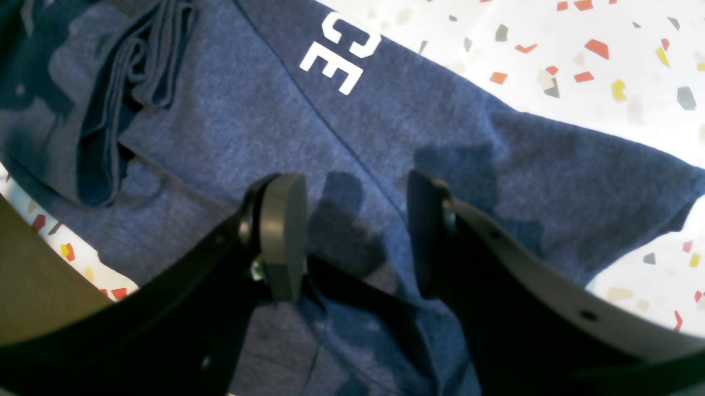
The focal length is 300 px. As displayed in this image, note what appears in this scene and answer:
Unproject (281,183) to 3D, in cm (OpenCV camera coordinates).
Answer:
(-2.2, -0.5, 9.5)

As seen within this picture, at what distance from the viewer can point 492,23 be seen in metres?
0.18

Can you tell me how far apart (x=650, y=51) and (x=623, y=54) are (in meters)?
0.01

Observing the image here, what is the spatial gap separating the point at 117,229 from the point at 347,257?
13.6 centimetres

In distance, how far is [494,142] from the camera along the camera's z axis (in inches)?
5.98

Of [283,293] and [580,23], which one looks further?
[580,23]

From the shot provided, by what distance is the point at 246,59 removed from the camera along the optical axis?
174 mm

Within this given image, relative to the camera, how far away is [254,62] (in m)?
0.17

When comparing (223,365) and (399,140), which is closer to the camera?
(223,365)

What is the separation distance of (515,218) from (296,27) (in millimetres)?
169

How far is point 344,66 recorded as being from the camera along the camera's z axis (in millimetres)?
185

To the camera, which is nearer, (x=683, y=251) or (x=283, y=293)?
(x=283, y=293)

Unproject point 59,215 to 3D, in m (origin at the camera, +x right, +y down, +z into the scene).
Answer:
(-0.179, 0.010, 0.182)

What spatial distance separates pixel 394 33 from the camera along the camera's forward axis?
0.609 feet

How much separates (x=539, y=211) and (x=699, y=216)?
0.10 meters

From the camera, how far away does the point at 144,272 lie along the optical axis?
0.556 feet

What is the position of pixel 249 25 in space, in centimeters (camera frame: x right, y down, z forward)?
(-6.6, -11.0, 19.1)

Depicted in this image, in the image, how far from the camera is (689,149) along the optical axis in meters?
0.17

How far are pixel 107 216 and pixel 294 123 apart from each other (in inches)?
4.89

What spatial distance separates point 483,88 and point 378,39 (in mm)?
70

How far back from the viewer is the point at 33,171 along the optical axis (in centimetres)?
17.8
